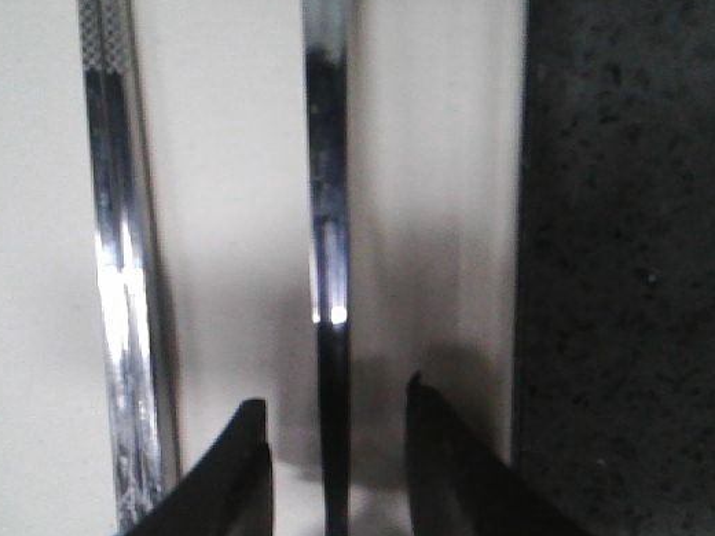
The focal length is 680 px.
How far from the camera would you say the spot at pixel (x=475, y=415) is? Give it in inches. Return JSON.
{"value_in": 4.8}

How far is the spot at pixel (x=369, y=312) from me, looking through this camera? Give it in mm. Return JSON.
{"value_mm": 122}

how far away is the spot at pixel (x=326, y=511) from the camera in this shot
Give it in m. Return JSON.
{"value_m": 0.130}

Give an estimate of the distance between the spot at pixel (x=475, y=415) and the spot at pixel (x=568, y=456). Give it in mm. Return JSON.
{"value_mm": 19}

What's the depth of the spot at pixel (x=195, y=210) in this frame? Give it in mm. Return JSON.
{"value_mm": 124}

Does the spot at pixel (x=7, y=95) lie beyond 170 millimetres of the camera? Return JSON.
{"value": false}

